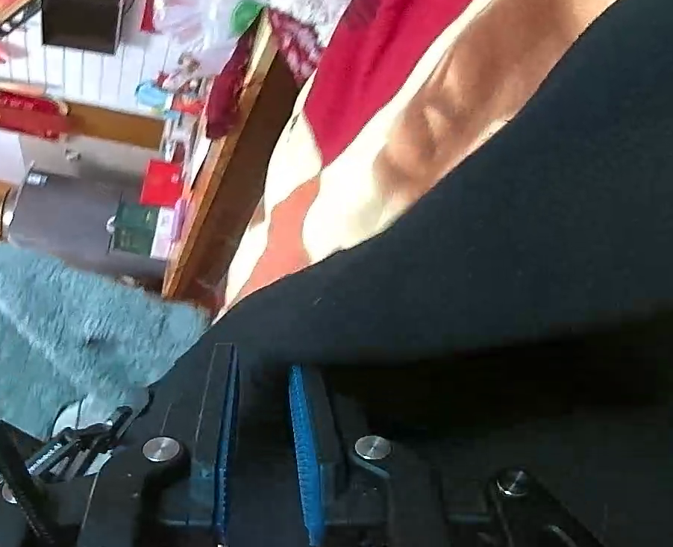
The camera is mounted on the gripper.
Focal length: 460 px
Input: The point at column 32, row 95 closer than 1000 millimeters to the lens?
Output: no
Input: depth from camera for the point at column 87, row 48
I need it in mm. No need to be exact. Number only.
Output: 1915
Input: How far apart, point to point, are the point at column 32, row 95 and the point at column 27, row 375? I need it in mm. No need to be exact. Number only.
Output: 2442
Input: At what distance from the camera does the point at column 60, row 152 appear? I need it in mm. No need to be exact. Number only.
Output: 2694
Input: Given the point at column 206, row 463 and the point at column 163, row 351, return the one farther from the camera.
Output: point at column 163, row 351
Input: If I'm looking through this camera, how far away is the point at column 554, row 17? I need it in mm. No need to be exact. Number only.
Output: 154
